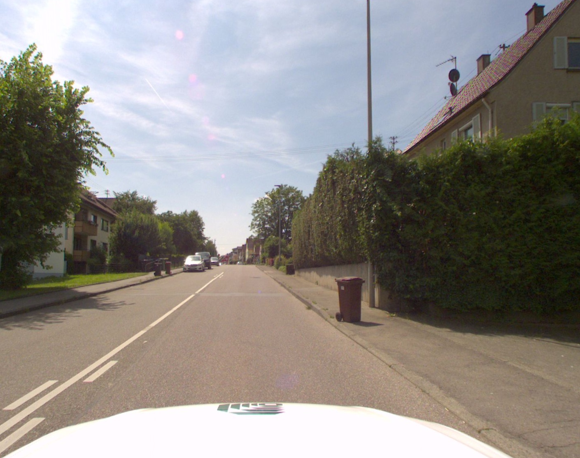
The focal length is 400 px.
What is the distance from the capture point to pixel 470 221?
9.89 metres

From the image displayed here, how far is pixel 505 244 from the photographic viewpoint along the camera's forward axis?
9916 mm

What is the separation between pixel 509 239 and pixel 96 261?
113 feet

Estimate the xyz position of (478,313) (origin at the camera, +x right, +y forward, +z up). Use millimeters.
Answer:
(4399, 10021, -2019)

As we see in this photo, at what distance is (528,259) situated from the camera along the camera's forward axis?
9.85 m

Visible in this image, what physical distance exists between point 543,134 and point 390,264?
4236mm

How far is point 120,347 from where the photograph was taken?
6.20 meters

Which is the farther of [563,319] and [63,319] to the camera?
[563,319]

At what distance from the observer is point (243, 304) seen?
39.8 feet

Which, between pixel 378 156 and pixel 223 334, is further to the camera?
pixel 378 156

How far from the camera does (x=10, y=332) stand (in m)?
7.27

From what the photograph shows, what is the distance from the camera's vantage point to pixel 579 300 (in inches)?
399

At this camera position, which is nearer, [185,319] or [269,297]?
[185,319]

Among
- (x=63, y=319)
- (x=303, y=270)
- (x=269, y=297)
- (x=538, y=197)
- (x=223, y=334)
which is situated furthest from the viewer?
(x=303, y=270)

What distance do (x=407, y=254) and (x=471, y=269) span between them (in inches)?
55.7

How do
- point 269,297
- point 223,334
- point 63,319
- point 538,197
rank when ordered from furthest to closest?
point 269,297, point 538,197, point 63,319, point 223,334

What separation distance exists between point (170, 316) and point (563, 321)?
30.8ft

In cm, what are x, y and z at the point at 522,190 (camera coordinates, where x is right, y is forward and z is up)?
(527, 998, 85)

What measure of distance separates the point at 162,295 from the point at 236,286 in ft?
17.4

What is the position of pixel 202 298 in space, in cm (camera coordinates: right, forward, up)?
(-314, 1356, -239)

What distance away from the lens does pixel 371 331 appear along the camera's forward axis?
7.64 metres

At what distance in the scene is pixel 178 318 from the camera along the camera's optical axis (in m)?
9.17

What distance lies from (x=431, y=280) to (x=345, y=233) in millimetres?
3004
